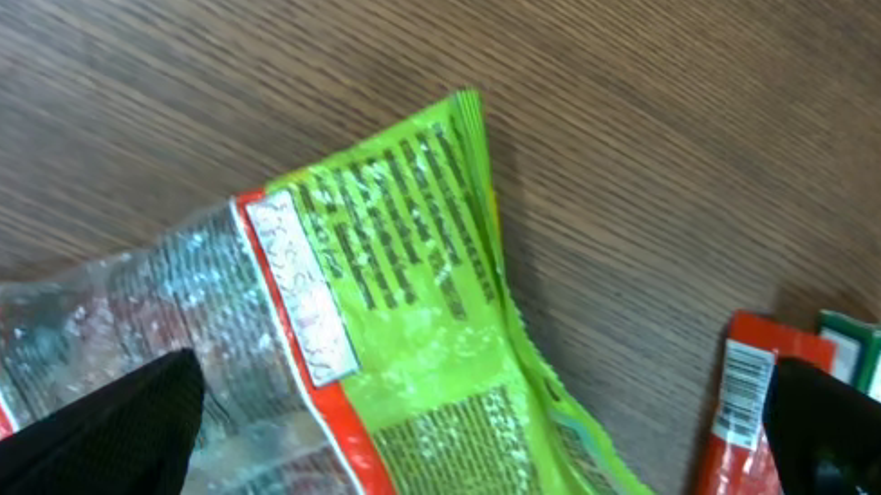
| range to the red packet at x=744, y=450 from gripper tips | 14.7 cm |
